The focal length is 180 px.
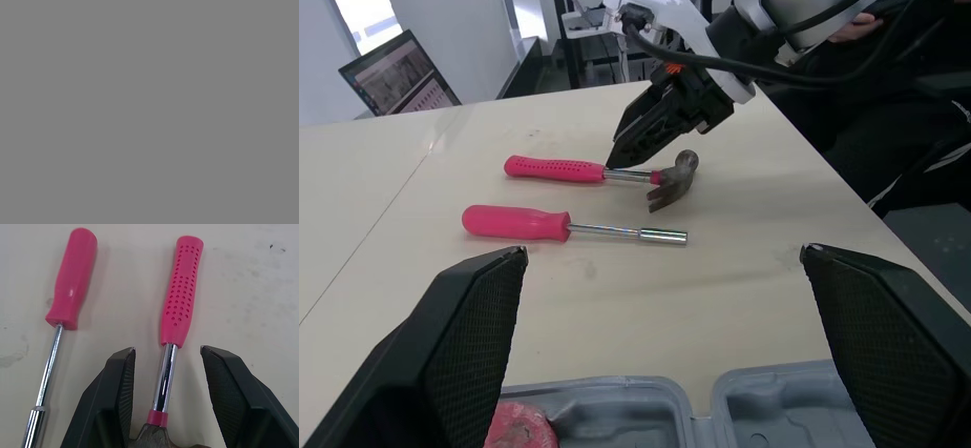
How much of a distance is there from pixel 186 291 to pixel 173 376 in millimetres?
63

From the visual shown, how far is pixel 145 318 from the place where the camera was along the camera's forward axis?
5.40 inches

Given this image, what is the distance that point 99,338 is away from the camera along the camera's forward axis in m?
0.13

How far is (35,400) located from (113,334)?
65 millimetres

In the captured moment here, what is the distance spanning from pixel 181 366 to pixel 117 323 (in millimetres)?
56

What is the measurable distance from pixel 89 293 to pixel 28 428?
3.87 inches

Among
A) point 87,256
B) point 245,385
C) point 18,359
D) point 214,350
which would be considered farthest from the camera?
point 87,256

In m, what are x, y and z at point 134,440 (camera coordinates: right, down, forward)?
(-0.009, 0.056, 0.097)

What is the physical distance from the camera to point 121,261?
0.522 ft

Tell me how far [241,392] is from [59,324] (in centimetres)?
12.0

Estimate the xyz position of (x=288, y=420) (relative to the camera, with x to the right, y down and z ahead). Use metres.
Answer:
(0.044, 0.027, 0.057)

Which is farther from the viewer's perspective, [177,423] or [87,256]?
[87,256]

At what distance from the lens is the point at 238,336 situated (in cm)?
13.4

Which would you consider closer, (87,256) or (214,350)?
(214,350)

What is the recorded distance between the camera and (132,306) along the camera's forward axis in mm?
141

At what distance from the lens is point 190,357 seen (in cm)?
12.5

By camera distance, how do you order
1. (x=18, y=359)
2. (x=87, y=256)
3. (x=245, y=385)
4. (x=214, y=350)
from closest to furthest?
(x=245, y=385), (x=214, y=350), (x=18, y=359), (x=87, y=256)

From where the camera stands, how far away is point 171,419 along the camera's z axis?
10.6cm

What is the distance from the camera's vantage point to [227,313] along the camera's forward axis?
5.58 inches

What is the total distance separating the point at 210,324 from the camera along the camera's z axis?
0.448 feet

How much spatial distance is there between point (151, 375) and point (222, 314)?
2.87 inches

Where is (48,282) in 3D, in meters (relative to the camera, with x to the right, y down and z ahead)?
(-0.083, -0.043, 0.148)

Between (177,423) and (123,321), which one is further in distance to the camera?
(123,321)
